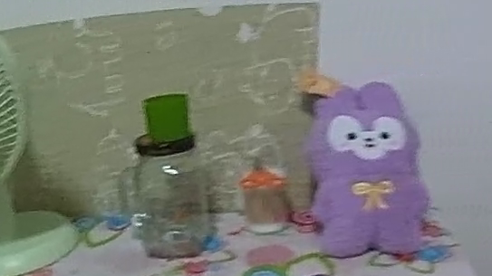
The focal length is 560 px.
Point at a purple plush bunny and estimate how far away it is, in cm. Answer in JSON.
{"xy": [372, 200], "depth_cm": 62.4}
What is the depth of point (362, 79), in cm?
71.3
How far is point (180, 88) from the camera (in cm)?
71.5
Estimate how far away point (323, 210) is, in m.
0.65
